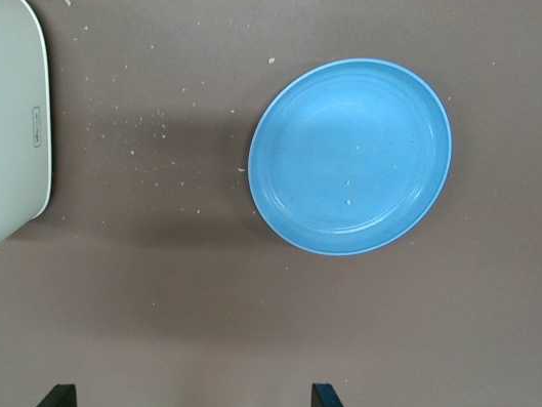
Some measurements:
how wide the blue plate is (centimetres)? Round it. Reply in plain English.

I'd estimate 20 cm.

